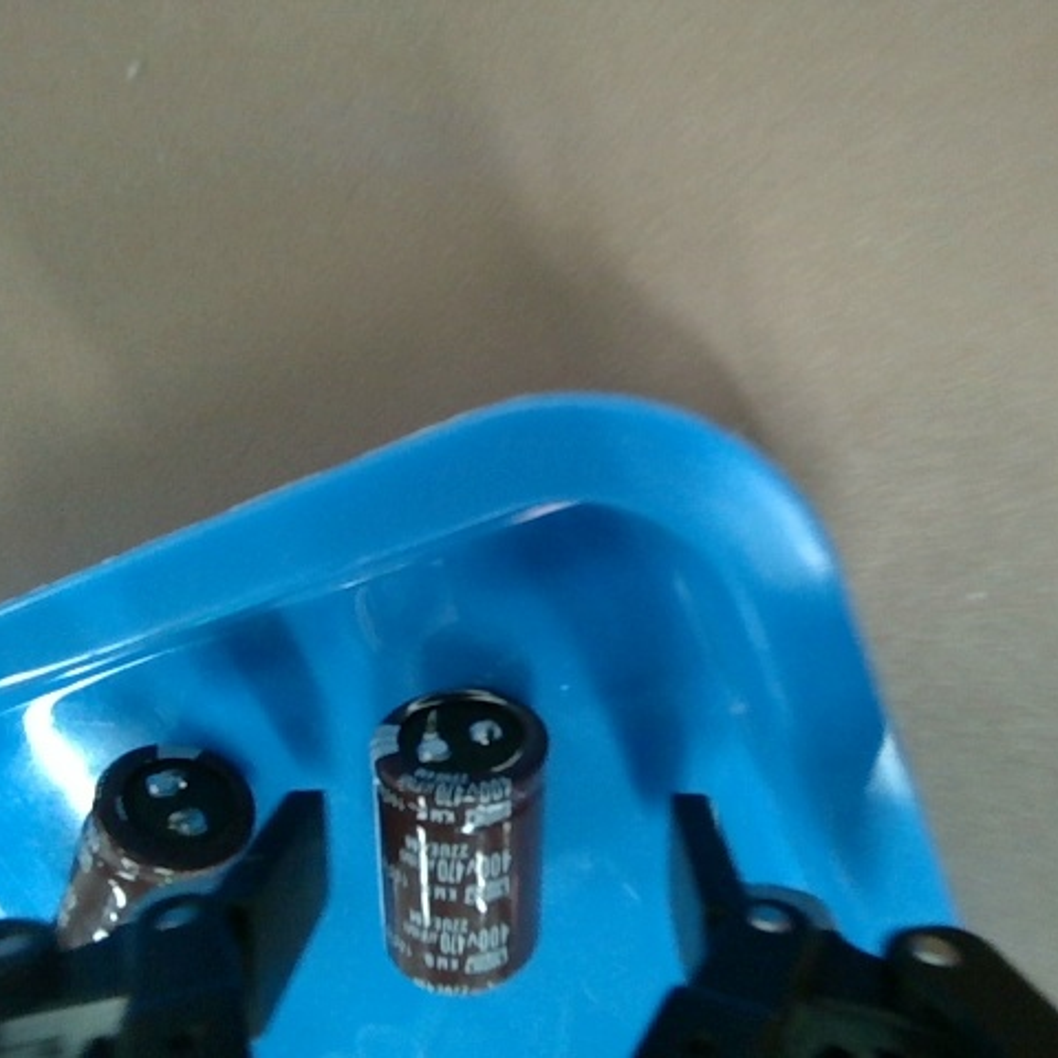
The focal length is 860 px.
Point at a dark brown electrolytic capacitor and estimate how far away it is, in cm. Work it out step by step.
Position in the image: (459, 838)
Endpoints: (460, 691), (460, 992)
Apparent size = 992 - 691 = 301 px
True size ≈ 4.8 cm
Distance = focal length · true size / apparent size = 860 · 4.8 / 301 = 13.7 cm
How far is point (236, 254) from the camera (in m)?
0.136
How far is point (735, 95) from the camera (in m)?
0.117
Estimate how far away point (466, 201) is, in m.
0.128
